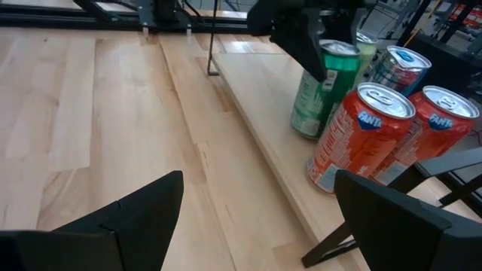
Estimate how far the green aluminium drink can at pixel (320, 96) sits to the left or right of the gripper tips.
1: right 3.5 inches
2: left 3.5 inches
1

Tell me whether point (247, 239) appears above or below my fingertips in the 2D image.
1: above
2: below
2

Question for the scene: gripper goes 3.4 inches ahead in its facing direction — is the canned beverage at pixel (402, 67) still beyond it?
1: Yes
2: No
1

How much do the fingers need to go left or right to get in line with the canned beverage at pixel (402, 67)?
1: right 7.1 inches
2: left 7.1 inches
1

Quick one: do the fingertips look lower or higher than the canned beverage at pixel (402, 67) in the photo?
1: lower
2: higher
1

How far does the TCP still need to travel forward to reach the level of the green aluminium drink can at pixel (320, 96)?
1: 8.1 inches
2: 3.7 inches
1

